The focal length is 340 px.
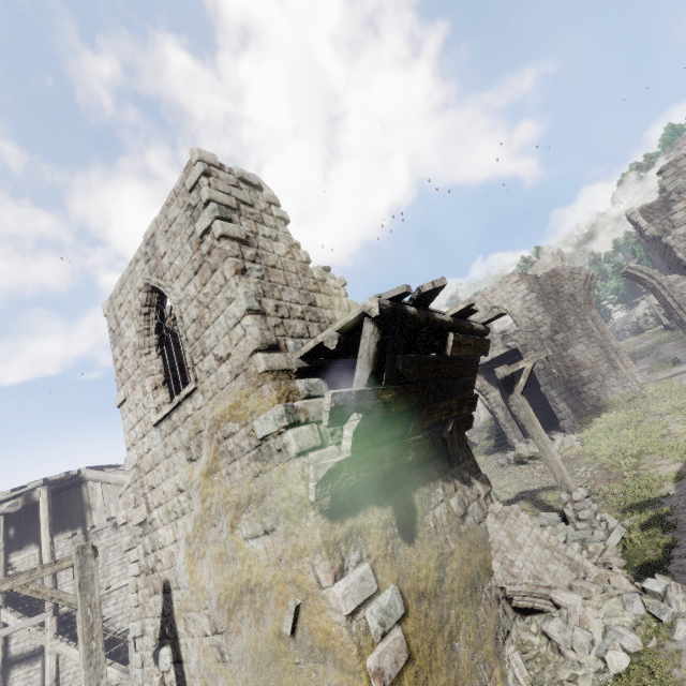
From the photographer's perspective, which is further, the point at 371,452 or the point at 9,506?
the point at 9,506

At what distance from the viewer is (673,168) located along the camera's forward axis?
65.6ft

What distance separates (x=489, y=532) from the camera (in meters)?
7.69

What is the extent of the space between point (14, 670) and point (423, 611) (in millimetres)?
22200

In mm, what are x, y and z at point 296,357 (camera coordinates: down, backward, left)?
(251, -5941, 808)

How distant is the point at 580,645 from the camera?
18.2ft

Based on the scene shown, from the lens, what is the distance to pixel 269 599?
513cm

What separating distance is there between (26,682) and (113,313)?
18745 millimetres

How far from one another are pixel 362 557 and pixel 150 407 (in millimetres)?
5776

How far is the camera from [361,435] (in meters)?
4.65

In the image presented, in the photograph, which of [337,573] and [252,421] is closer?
[337,573]

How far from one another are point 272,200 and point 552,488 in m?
14.1

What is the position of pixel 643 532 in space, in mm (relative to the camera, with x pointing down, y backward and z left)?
(4214, -7641, -6697)

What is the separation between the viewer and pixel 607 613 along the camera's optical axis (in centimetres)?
588

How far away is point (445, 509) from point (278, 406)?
429 centimetres

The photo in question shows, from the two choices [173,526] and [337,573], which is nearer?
[337,573]

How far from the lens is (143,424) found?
8242 mm

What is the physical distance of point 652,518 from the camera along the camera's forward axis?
25.9 ft

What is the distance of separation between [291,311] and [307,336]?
577 mm

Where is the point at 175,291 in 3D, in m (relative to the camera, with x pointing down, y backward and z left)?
(-1.13, -7.48, 3.66)

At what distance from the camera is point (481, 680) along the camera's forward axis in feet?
17.5

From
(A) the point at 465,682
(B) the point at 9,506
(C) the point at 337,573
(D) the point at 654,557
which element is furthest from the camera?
(B) the point at 9,506

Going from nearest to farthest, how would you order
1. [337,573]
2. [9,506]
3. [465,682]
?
[337,573] < [465,682] < [9,506]
